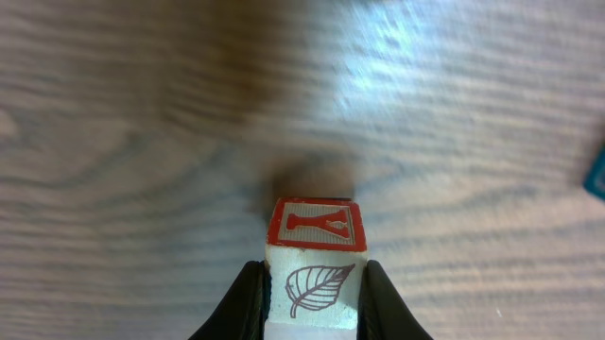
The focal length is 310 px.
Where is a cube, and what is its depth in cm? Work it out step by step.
Pixel: (316, 248)
Opposite edges: (266, 260), (365, 264)
Size in pixels = √((365 - 266)² + (264 - 260)²) = 99 px
Actual size ≈ 2.8 cm
Distance from the camera = focal length × actual size / size in pixels = 310 × 2.8 / 99 = 8.8 cm
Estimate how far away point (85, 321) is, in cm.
13.5
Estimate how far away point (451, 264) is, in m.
0.13
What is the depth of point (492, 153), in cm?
11.0
